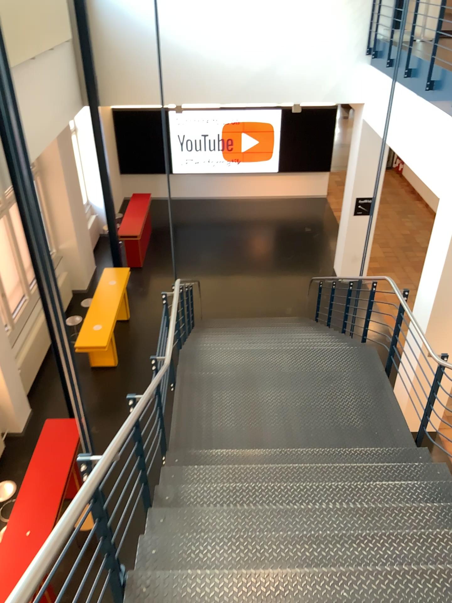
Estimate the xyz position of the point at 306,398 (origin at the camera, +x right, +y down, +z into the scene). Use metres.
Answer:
(0.79, 1.01, 4.93)

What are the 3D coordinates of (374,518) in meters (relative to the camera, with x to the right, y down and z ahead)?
(0.90, 1.34, 3.02)

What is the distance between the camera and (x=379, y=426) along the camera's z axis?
4504mm

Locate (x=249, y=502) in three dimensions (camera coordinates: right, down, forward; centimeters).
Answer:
(16, 135, 328)

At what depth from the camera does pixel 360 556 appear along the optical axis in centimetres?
263

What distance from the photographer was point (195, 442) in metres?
4.27

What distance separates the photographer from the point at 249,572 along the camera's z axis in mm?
2490

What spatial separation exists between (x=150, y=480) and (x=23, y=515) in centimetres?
197

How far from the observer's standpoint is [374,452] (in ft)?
13.5

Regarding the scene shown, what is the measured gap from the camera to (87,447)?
2059mm

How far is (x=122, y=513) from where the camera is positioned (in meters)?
2.53

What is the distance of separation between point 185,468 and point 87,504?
6.56 ft

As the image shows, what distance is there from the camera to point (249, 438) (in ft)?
14.2

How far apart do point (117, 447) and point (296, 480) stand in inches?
80.1

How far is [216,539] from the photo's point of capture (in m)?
2.81
